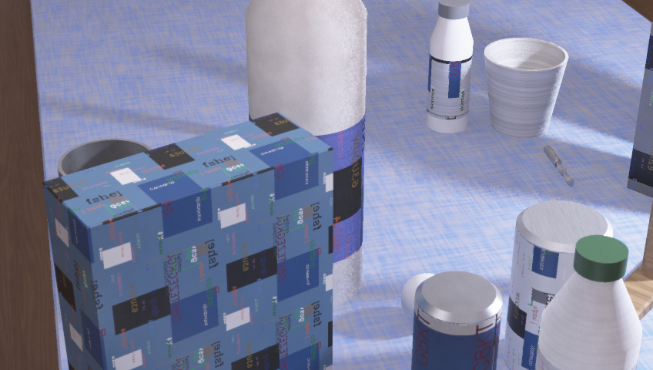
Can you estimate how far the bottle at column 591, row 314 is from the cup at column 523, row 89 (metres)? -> 0.495
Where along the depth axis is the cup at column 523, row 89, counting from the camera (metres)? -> 1.119
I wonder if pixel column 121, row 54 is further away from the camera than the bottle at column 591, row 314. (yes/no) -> yes
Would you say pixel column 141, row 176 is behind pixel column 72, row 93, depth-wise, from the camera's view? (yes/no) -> no
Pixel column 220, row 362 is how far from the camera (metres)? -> 0.714
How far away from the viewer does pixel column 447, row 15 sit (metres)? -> 1.112
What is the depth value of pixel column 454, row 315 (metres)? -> 0.671
